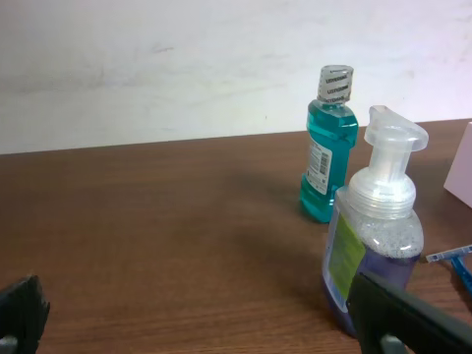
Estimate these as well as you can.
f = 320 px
The straight-line distance between the gripper tips and the mouthwash bottle at (331,121) is 289mm.
